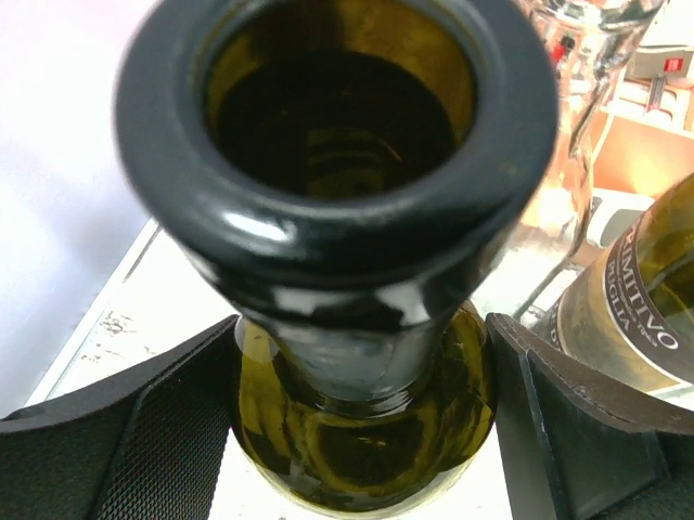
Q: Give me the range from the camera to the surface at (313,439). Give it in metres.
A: 0.109 metres
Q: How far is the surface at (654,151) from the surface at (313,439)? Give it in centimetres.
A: 29.9 centimetres
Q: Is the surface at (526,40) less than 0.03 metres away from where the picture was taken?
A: nope
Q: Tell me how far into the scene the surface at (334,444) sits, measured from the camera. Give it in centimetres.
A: 10.9 centimetres
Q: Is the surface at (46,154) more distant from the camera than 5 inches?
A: yep
